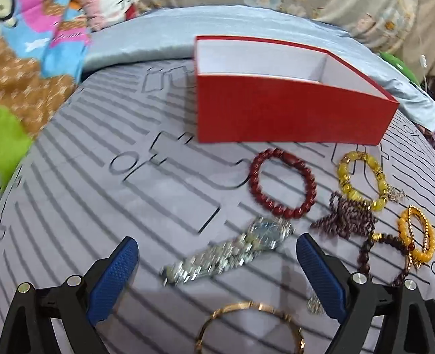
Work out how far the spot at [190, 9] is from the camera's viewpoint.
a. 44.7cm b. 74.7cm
b
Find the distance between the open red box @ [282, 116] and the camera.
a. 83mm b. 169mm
b
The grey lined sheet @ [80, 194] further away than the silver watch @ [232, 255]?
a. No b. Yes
b
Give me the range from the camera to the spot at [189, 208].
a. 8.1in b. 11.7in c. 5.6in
c
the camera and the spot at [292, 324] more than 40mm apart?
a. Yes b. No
a
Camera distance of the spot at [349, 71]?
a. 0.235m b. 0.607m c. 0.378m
a
